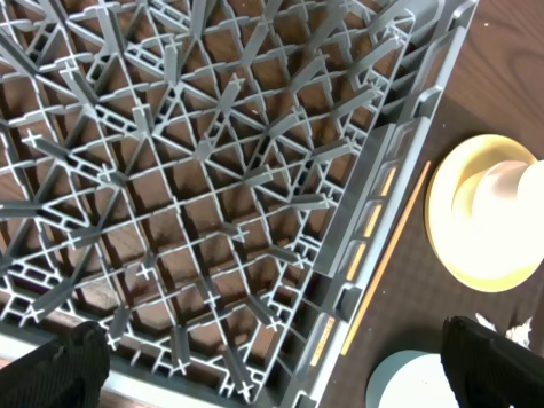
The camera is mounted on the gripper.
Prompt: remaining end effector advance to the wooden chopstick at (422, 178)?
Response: About 13.0 in

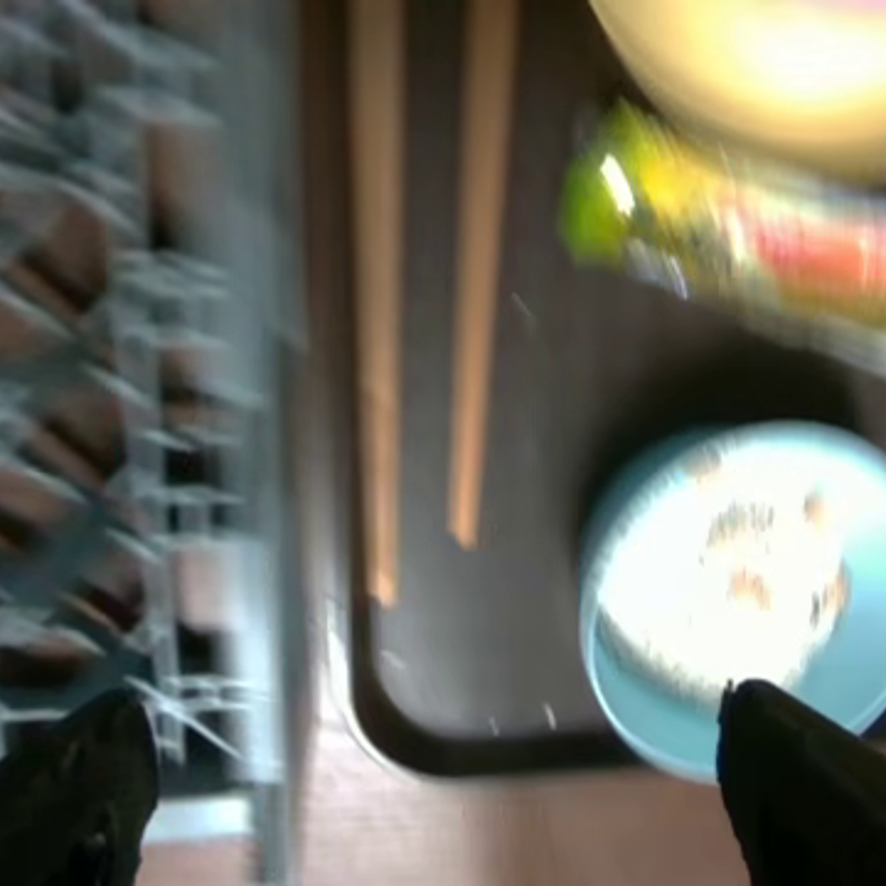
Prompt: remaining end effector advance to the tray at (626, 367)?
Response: About 7.5 in

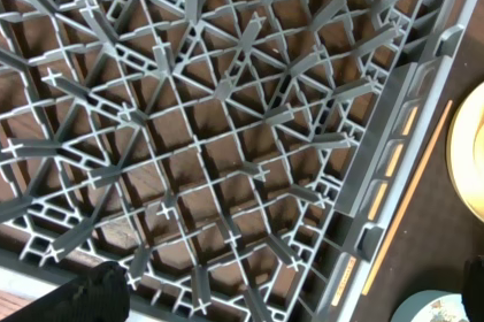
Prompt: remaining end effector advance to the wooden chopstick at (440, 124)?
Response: About 12.8 in

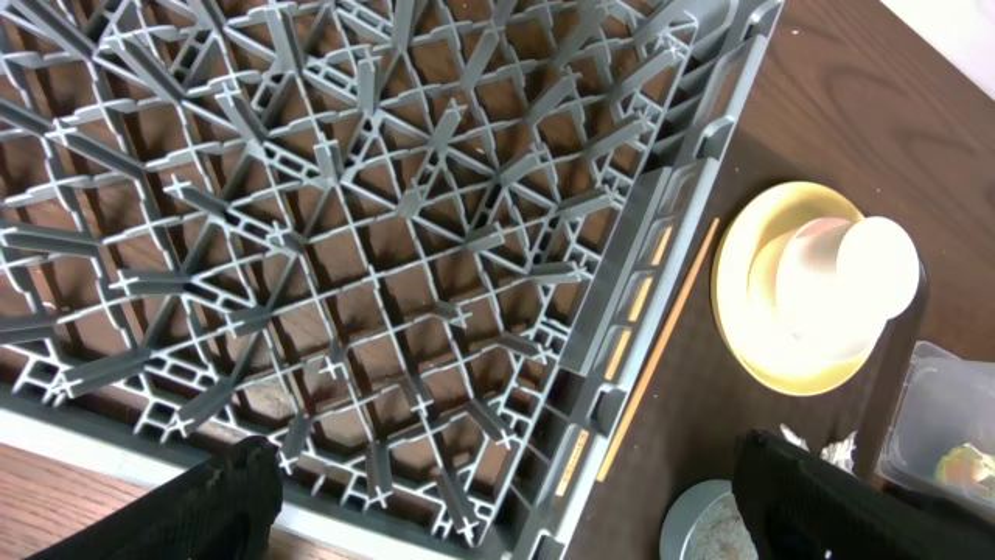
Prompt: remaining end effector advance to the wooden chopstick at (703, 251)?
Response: About 12.8 in

